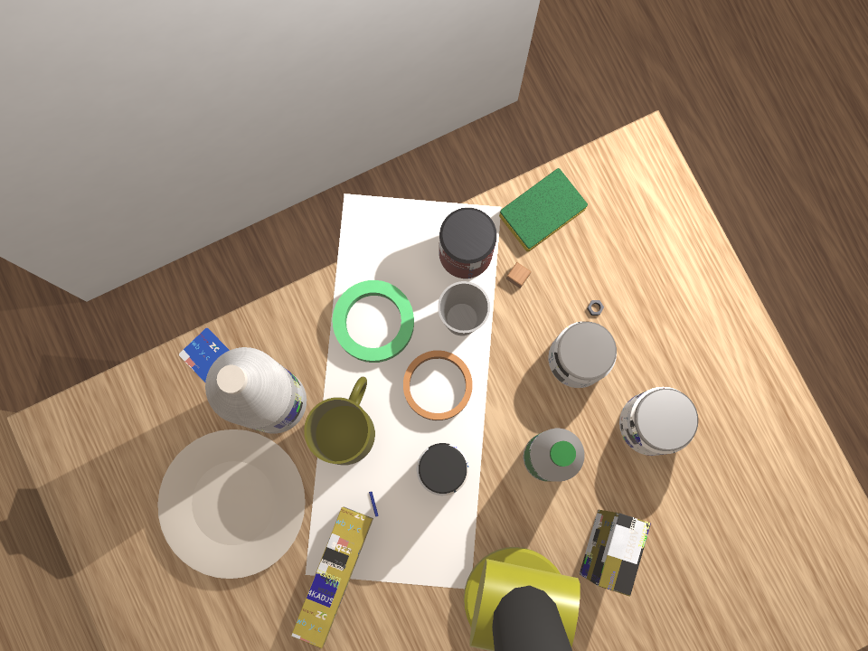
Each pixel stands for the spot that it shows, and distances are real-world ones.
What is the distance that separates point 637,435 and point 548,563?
204mm

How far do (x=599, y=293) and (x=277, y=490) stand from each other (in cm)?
51.4

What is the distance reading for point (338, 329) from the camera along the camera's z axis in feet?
4.630

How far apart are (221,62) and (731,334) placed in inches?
31.82

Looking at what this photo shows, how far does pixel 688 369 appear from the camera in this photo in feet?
4.688

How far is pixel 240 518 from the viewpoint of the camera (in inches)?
54.89

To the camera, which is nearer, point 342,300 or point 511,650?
point 511,650

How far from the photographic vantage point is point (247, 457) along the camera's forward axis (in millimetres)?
1403

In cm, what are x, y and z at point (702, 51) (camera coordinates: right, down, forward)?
(58.9, -60.1, 230.1)

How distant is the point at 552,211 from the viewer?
1433 mm

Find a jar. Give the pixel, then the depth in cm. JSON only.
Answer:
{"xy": [658, 421], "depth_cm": 131.4}

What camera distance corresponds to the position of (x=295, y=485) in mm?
1390

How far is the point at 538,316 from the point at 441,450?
260 mm

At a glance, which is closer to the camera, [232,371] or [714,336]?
[232,371]

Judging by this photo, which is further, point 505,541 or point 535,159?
point 535,159

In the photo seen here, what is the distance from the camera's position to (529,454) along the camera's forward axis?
1321 mm

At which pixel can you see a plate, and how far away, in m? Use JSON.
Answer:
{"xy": [231, 504], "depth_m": 1.397}

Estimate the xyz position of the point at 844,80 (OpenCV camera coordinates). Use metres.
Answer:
(0.899, -0.537, 2.292)

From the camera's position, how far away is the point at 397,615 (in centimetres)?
138.0
